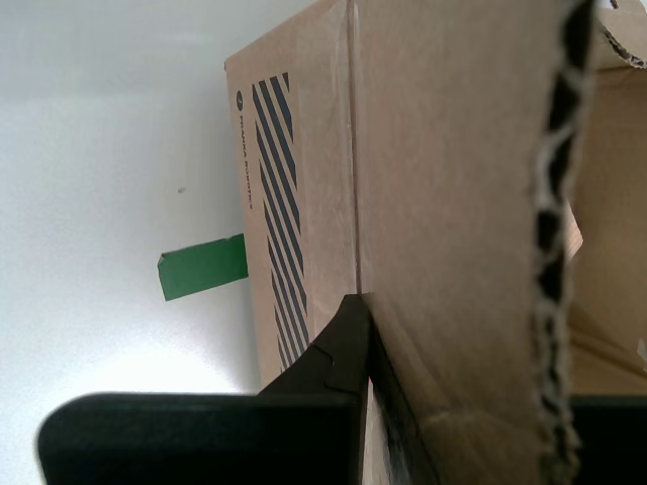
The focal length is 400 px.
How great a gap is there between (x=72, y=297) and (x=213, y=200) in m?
0.074

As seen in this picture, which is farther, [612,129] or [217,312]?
[612,129]

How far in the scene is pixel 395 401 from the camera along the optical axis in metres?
0.080

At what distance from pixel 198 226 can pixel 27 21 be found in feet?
0.318

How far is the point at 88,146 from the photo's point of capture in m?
0.159

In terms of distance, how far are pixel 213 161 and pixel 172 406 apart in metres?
0.166

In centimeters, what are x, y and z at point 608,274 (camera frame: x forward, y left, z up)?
(27.1, -19.1, -2.0)

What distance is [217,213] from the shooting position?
0.192 metres

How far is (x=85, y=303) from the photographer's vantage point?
0.565 ft

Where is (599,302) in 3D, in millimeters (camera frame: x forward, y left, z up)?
(279, -191, -41)

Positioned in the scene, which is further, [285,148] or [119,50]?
[119,50]

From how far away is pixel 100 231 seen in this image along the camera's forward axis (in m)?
0.168

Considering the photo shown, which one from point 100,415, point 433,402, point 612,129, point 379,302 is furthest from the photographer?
point 612,129

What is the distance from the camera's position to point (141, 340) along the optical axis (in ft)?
0.617

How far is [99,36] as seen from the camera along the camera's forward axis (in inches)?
5.98

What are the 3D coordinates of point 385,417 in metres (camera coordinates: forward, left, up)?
(0.086, -0.012, -0.038)

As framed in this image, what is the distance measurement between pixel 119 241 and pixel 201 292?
0.045m

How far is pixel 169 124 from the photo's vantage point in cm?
17.2

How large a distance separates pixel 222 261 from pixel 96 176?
67mm

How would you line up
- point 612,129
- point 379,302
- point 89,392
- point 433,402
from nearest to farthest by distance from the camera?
point 433,402 < point 379,302 < point 89,392 < point 612,129

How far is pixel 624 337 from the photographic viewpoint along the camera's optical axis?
0.881 feet

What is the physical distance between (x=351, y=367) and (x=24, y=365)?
170 mm

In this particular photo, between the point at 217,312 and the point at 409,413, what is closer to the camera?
the point at 409,413
